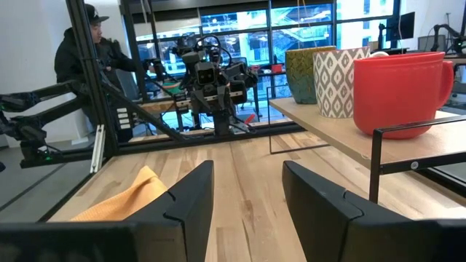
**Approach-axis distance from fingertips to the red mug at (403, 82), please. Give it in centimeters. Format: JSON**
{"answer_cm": 14.4}

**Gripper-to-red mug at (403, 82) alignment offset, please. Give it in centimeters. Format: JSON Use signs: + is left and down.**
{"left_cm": -16.2, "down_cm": -1.9}

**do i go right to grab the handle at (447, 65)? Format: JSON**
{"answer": true}

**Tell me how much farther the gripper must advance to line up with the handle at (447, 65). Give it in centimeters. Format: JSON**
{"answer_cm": 16.6}

